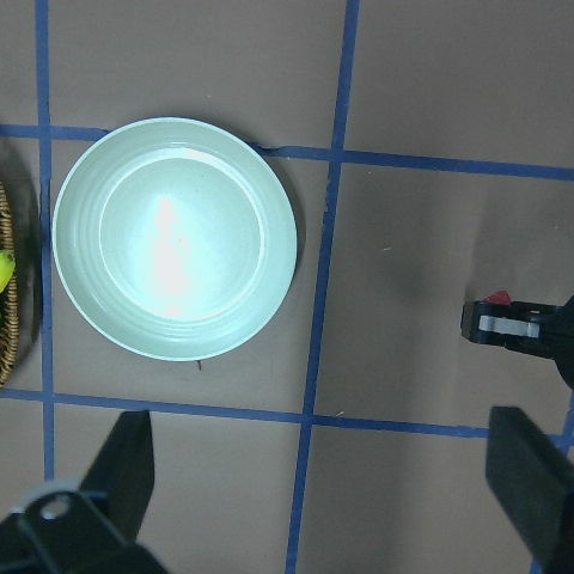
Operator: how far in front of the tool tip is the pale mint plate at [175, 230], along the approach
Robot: Around 313 millimetres
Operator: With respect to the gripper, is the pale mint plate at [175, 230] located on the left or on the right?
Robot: Left
